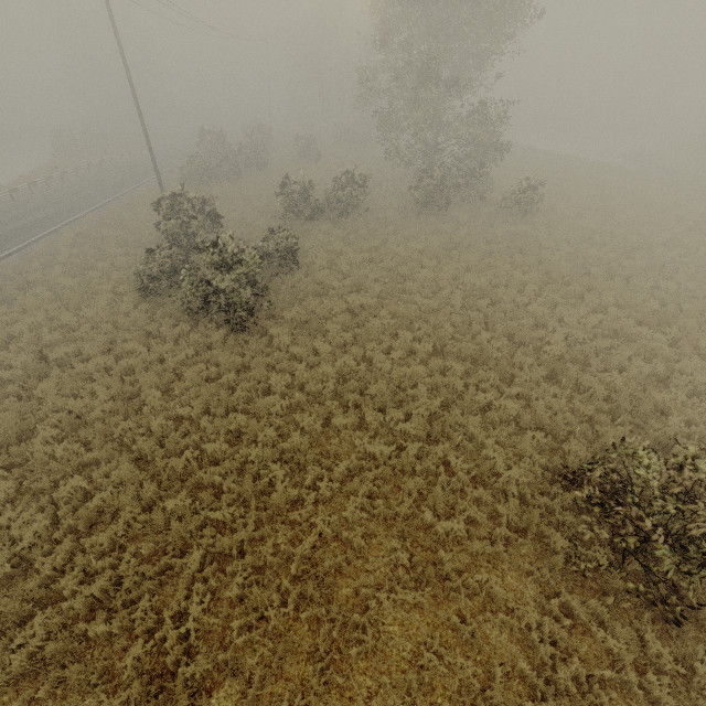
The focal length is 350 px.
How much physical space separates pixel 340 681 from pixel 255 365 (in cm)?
814

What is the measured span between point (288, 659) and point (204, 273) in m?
10.7

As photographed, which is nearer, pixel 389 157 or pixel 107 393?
pixel 107 393

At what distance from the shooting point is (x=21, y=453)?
28.8 feet

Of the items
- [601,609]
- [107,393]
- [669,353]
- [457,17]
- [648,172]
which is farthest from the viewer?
[648,172]

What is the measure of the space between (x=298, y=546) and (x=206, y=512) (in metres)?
2.13

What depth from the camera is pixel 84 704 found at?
5496 mm

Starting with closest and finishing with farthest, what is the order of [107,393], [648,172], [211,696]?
1. [211,696]
2. [107,393]
3. [648,172]

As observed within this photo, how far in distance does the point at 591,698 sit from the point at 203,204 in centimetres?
1949

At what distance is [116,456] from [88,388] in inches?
120

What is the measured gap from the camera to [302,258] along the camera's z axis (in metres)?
17.2

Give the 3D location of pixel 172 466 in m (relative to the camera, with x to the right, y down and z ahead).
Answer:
(-4.45, 2.79, 8.70)

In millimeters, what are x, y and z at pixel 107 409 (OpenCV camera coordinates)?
(-6752, 1563, 9711)

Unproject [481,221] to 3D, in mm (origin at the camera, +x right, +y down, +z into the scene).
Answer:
(7856, -8058, 21578)

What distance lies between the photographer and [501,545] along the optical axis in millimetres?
6883

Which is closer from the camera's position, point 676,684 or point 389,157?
point 676,684

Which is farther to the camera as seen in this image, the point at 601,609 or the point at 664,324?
the point at 664,324

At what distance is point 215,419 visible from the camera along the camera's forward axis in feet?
30.4

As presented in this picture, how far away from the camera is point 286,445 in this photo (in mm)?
8773

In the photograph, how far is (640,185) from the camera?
27406 millimetres

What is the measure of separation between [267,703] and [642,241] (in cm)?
2450

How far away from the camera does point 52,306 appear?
14.3m

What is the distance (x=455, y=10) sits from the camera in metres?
19.2
